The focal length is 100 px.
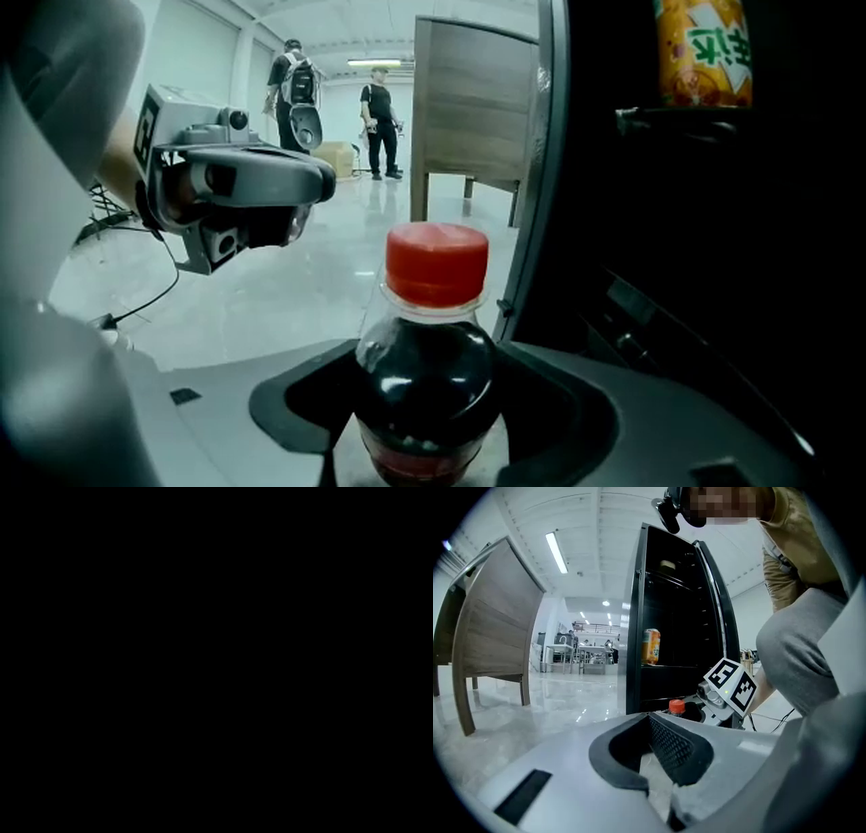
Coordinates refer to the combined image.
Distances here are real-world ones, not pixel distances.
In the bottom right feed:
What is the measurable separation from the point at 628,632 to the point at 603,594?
13.408 ft

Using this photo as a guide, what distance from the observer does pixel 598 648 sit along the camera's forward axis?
2.649 meters

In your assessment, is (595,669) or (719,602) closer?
(719,602)

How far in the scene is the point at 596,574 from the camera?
2.227m

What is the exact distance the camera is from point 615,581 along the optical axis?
2669 millimetres

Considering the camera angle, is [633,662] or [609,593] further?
[609,593]

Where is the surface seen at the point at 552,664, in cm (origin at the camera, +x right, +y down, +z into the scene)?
(-277.5, 11.6, 233.5)

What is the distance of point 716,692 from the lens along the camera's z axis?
17.1 centimetres

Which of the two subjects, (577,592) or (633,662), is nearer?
(633,662)

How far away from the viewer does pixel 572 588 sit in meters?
2.546

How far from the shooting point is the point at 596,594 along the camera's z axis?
308.3cm

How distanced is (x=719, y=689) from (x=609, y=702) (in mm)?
687

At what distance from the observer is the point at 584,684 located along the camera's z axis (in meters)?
1.244

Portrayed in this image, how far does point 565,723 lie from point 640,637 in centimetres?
48.0

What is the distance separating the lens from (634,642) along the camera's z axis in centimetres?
22.7

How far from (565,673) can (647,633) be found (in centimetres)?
331.9

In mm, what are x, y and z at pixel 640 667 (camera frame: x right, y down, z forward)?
(-16, 15, 227)

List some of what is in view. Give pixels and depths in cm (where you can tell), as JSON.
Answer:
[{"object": "red cap", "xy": [676, 707], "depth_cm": 18.4}, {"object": "wooden chair", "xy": [494, 621]}]
